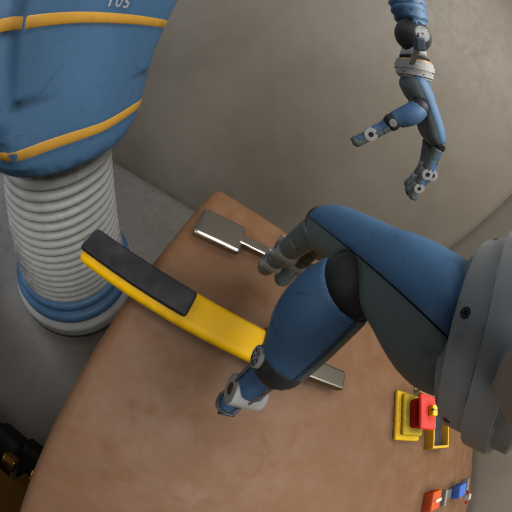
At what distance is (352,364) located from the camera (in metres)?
0.399

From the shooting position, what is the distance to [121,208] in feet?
4.153

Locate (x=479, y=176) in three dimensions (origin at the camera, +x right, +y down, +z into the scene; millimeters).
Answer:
(1230, -438, 819)

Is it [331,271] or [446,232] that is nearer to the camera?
[331,271]

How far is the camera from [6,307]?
2.038 feet

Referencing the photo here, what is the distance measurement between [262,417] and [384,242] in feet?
0.950

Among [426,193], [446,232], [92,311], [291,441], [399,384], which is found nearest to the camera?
[291,441]

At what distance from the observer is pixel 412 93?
1.024 ft

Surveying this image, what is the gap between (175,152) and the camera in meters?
1.281

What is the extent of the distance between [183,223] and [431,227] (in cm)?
155.4

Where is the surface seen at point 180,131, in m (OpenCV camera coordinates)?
(-0.437, -0.720, 1.179)

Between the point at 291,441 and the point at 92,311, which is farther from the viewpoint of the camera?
the point at 92,311

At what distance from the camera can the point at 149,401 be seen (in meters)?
0.218

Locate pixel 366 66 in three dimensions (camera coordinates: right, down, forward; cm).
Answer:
(49.1, -84.1, 72.0)

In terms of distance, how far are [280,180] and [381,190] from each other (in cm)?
56.2

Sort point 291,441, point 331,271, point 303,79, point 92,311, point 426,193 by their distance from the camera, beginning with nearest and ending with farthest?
point 331,271 < point 291,441 < point 92,311 < point 303,79 < point 426,193

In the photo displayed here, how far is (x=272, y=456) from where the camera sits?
0.237 m

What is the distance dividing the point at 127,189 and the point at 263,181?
90.6 cm

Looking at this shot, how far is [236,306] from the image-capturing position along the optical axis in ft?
1.169

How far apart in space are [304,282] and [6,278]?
136.7 cm

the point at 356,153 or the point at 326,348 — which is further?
the point at 356,153

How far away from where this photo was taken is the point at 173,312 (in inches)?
10.87

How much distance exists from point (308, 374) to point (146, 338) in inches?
8.58
